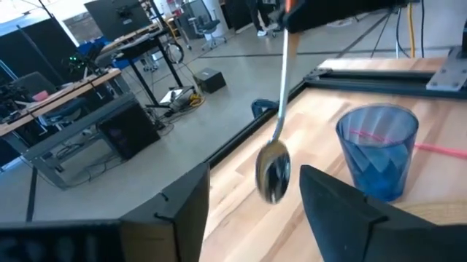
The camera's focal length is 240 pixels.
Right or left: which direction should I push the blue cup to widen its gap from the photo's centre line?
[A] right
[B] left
A
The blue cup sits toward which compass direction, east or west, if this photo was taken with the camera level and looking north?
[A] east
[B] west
A
